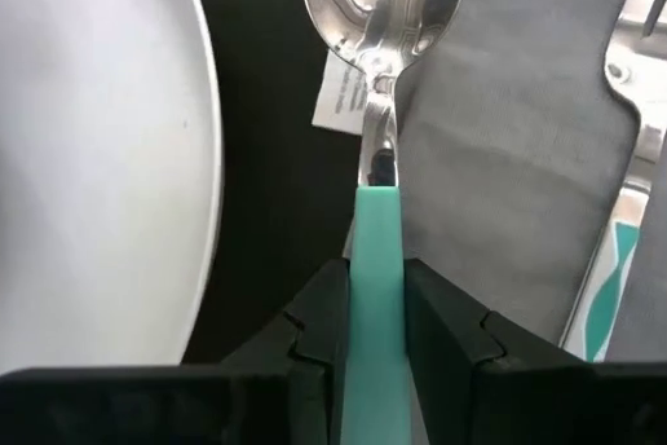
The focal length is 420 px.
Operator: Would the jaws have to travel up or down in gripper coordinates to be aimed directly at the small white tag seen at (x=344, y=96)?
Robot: Shift up.
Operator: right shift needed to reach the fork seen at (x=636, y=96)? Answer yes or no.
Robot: yes
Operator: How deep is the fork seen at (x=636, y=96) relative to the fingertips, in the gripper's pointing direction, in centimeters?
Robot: Still 2.0 cm.
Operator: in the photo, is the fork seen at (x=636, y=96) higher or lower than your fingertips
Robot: In the photo, the fork seen at (x=636, y=96) appears higher than the fingertips.
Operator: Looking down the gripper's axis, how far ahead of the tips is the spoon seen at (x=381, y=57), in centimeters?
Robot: It's 2.2 cm.
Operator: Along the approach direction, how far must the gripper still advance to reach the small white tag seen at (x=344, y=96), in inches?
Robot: 1.5 in forward.
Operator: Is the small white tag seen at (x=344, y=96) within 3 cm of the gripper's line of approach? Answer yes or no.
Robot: no
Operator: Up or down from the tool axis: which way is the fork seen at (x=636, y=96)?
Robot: It's up in the gripper's frame.
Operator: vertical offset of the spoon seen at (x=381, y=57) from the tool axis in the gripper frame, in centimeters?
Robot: The gripper should go 5.4 cm up.
